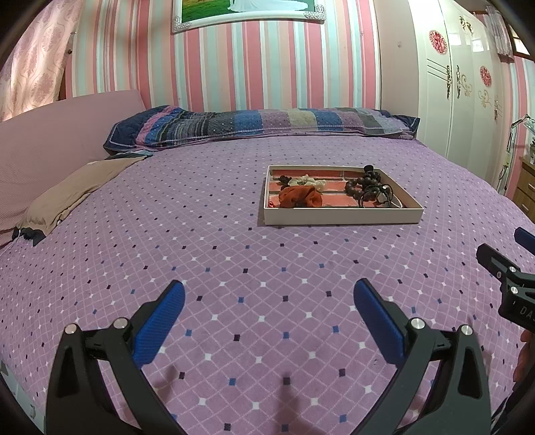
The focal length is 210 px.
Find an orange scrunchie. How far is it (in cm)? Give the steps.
Location: (292, 197)
Endpoints: (300, 185), (300, 206)
Size in the image = 206 - 185 = 21 px
Real size ~ 3.6 cm
Depth = focal length * real size / size in the image = 210 * 3.6 / 21 = 36.0 cm
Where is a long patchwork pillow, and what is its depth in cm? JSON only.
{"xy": [162, 127], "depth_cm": 115.4}
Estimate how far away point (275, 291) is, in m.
0.245
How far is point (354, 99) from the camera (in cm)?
155.5
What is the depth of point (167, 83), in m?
1.429
